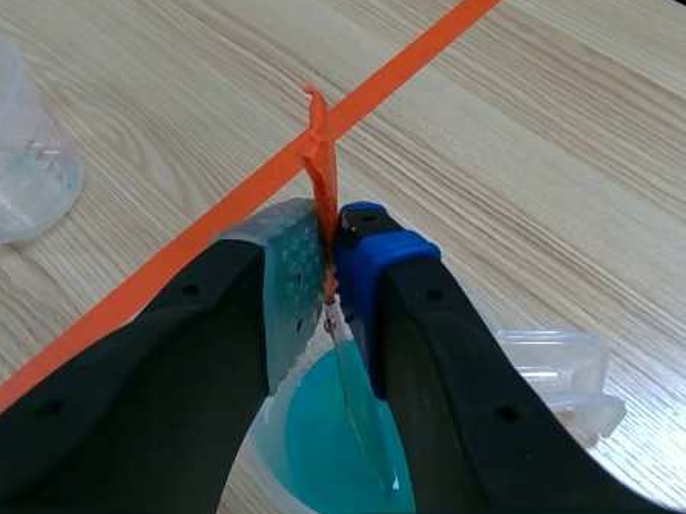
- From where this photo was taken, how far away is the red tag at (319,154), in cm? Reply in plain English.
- The camera sees the red tag at (319,154) at a depth of 11.8 cm.
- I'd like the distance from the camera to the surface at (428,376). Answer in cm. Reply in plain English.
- Measured from the camera, the surface at (428,376) is 7.7 cm away.
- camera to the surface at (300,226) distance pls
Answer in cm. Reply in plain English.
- From the viewpoint of this photo, the surface at (300,226) is 11.7 cm away.
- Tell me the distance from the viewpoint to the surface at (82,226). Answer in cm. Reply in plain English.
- The distance between the lens and the surface at (82,226) is 35.5 cm.
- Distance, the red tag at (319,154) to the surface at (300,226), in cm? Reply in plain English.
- The actual distance between the red tag at (319,154) and the surface at (300,226) is close to 1.5 cm.
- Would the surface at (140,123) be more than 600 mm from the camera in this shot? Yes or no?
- No.
